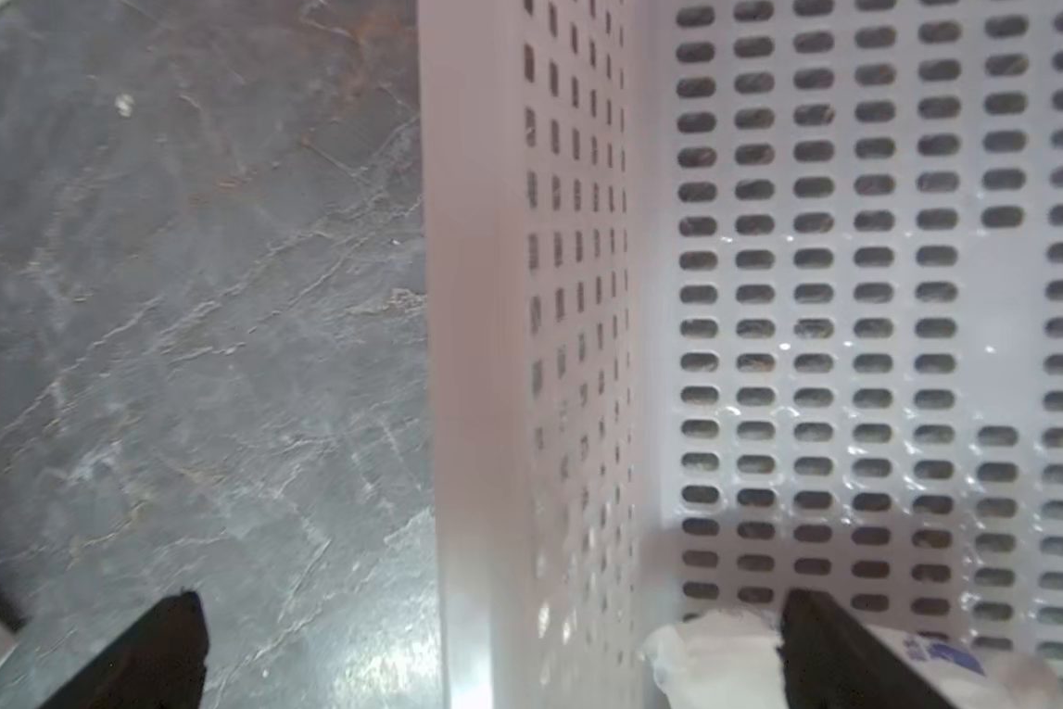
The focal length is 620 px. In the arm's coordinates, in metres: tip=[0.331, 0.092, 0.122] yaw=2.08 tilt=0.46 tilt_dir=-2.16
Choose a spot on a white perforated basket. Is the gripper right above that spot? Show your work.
White perforated basket: at (904, 36)
Going straight down, the gripper lands at: (560, 428)
Error right in the image ~ 0.093 m
Error up in the image ~ 0.109 m
Image right, in the arm's axes = (cos(yaw), sin(yaw)) = (cos(2.08), sin(2.08)) = (-0.487, 0.873)
Image up, in the arm's axes = (-sin(yaw), cos(yaw)) = (-0.873, -0.487)
Move = error right * image right + error up * image up = 0.093 * (-0.487, 0.873) + 0.109 * (-0.873, -0.487) = (-0.140, 0.028) m
Goal = tip + move = (0.331, 0.092) + (-0.140, 0.028) = (0.191, 0.120) m
Distance to move = sqrt((-0.140)**2 + 0.028**2) = 0.143 m
Lined up (within 0.02 m)? 0.143 >= 0.02, so no
